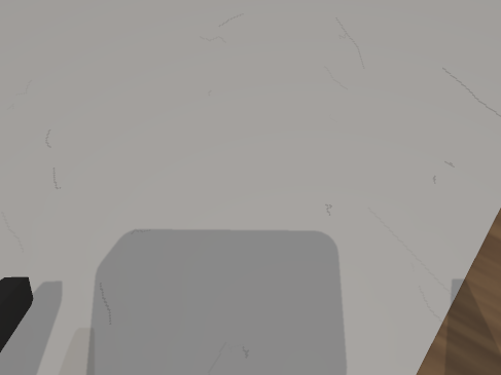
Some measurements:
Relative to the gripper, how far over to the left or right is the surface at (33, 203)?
0.062 m to the left or so.
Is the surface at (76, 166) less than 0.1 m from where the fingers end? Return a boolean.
true
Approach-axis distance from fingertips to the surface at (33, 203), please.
Looks like 0.034 m.
